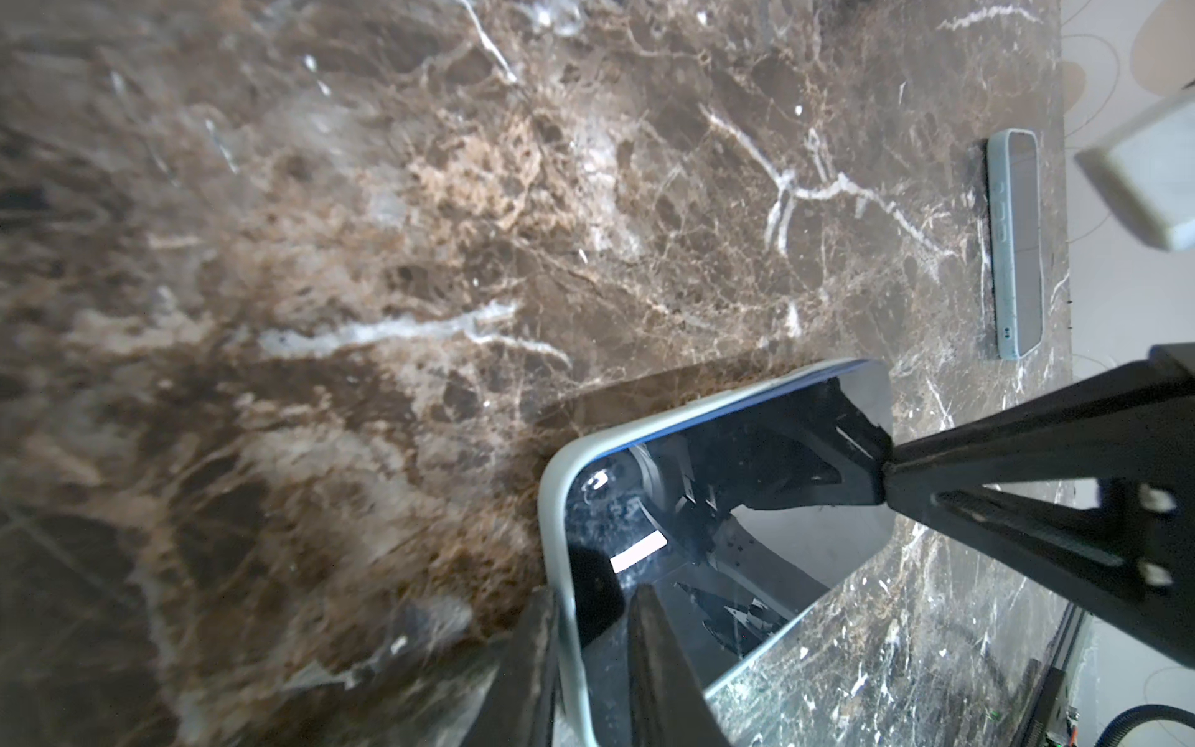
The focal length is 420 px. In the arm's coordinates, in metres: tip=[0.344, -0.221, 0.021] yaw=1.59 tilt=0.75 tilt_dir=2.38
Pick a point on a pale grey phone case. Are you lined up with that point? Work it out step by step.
Pale grey phone case: at (555, 493)
Where the gripper would land, going straight down: (588, 614)
Error right in the picture ≈ -0.007 m
Error up in the picture ≈ 0.026 m
Picture right, in the arm's axes = (cos(yaw), sin(yaw)) = (cos(1.59), sin(1.59)) = (-0.019, 1.000)
Picture up, in the arm's axes = (-sin(yaw), cos(yaw)) = (-1.000, -0.019)
Move = error right × picture right + error up × picture up = -0.007 × (-0.019, 1.000) + 0.026 × (-1.000, -0.019) = (-0.026, -0.007) m
Target = tip + move = (0.344, -0.221) + (-0.026, -0.007) = (0.318, -0.228) m
Length of the move = √((-0.026)² + (-0.007)²) = 0.027 m
Lined up (within 0.02 m)? 0.027 ≥ 0.02, so no
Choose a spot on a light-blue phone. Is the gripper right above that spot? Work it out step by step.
Light-blue phone: at (1019, 247)
Where the gripper would land, going straight down: (588, 614)
Error right in the picture ≈ 0.360 m
Error up in the picture ≈ 0.142 m
Picture right, in the arm's axes = (cos(yaw), sin(yaw)) = (cos(1.59), sin(1.59)) = (-0.019, 1.000)
Picture up, in the arm's axes = (-sin(yaw), cos(yaw)) = (-1.000, -0.019)
Move = error right × picture right + error up × picture up = 0.360 × (-0.019, 1.000) + 0.142 × (-1.000, -0.019) = (-0.149, 0.357) m
Target = tip + move = (0.344, -0.221) + (-0.149, 0.357) = (0.195, 0.136) m
Length of the move = √((-0.149)² + 0.357²) = 0.387 m
Lined up (within 0.02 m)? 0.387 ≥ 0.02, so no
